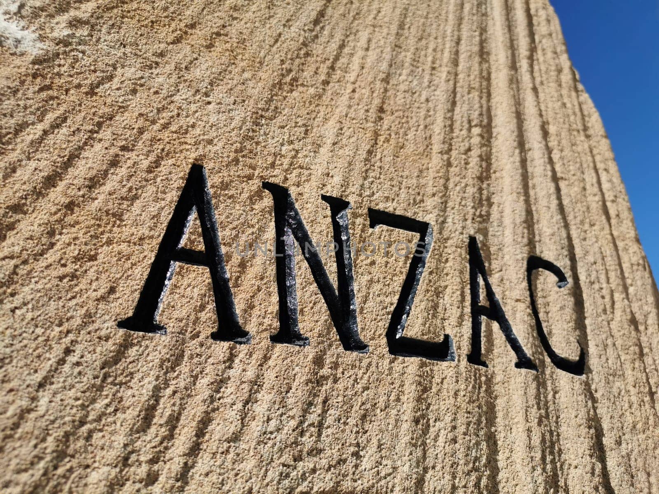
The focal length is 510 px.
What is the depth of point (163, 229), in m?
0.28
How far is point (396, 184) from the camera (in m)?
0.36
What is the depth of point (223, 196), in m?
0.30
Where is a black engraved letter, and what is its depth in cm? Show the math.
Pixel: (197, 258)
Edge pixels: (164, 333), (196, 164)
Size in the image = √((196 − 164)² + (333 − 164)²) = 172 px
Physical size ≈ 9.5 cm
Distance from the camera = focal length × physical size ÷ size in the image = 510 × 9.5 ÷ 172 = 28.2 cm
